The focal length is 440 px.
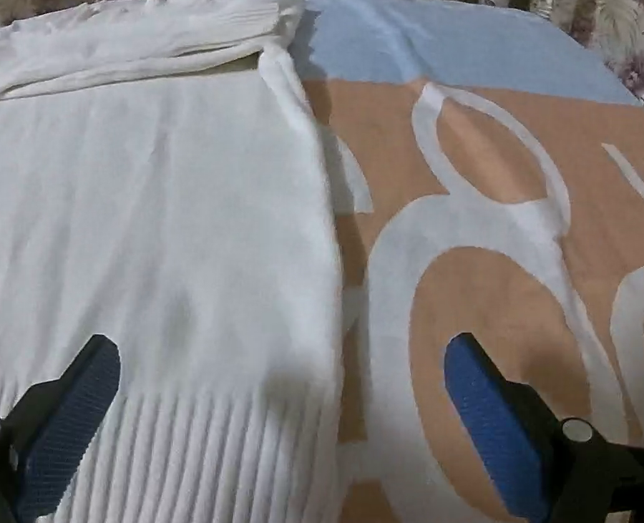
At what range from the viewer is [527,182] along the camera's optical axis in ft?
0.80

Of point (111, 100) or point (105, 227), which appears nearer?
point (105, 227)

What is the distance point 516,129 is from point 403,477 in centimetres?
24.5

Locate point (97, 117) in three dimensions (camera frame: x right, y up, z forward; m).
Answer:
(-0.157, 0.100, 0.270)

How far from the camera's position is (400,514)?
135mm

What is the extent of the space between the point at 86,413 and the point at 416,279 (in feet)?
0.50

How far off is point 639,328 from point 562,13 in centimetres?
63.0

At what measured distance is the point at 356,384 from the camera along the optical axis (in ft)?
0.55

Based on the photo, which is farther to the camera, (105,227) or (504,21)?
(504,21)

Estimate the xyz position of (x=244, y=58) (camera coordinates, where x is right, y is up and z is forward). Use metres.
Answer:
(-0.060, 0.162, 0.323)

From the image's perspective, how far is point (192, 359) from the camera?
167 mm

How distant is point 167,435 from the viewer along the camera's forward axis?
0.14 meters

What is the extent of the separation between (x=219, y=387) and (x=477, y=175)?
186 millimetres

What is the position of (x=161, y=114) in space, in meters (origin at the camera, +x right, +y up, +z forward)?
(-0.107, 0.098, 0.271)

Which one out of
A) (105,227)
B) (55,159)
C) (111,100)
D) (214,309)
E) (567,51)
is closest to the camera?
(214,309)

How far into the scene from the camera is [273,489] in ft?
0.45

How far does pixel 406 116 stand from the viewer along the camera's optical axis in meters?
0.29

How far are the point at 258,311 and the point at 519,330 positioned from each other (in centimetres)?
11.5

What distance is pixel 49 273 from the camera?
0.18 meters

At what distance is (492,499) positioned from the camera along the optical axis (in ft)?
0.45

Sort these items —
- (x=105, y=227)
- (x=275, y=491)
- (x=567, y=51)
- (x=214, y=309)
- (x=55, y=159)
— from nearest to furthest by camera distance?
(x=275, y=491) → (x=214, y=309) → (x=105, y=227) → (x=55, y=159) → (x=567, y=51)

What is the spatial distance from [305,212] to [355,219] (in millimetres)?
27
